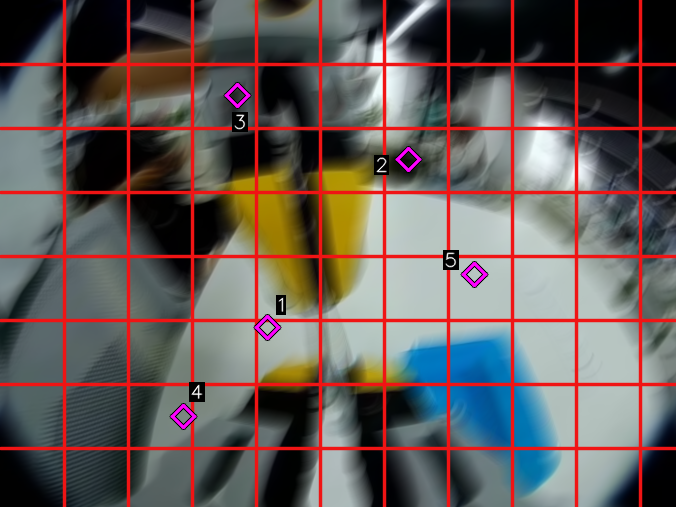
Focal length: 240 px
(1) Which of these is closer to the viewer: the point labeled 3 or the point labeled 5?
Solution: the point labeled 3
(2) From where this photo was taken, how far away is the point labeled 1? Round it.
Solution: 0.24 m
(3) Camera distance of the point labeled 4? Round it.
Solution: 0.13 m
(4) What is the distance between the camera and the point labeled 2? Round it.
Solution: 2.08 m
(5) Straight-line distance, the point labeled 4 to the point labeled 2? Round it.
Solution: 2.36 m
